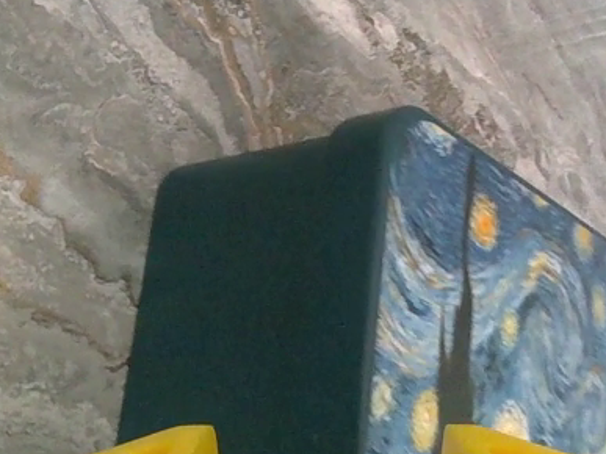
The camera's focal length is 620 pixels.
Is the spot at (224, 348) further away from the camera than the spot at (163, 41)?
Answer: Nope.
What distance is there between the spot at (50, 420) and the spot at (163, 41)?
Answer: My estimate is 10.1 cm.
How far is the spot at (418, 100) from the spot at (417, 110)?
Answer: 14.8 cm or so.
